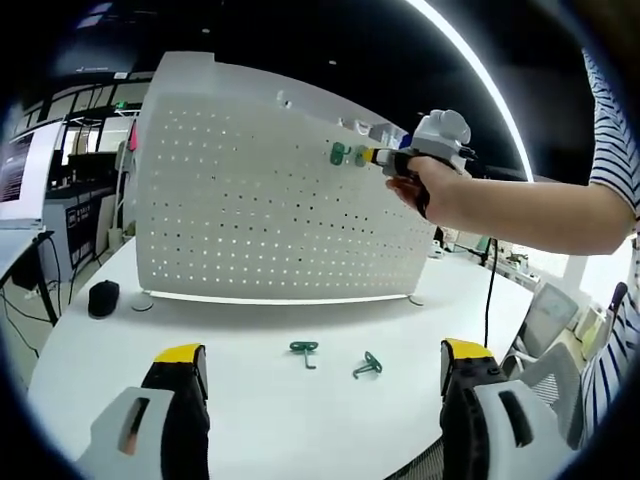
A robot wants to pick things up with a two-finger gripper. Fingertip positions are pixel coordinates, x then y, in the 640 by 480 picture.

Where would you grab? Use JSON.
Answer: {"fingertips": [[280, 349], [324, 349]]}

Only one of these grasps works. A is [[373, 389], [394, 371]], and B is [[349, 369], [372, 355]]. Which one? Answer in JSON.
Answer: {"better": "B", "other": "misses"}

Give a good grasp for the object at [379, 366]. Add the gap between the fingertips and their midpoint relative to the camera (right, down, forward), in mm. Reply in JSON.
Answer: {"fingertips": [[347, 367], [380, 360]], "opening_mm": 64, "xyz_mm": [69, 187, 297]}

